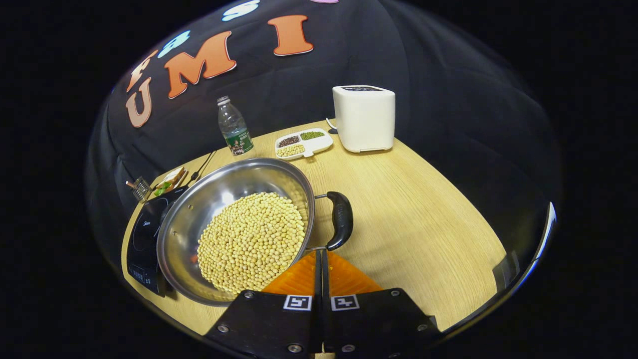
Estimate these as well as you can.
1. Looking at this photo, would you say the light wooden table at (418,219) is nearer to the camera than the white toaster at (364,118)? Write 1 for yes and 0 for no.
1
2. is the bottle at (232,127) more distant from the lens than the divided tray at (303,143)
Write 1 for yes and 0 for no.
0
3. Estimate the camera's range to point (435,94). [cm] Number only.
46.3
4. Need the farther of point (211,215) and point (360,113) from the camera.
point (360,113)
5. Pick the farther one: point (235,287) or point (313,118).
point (313,118)
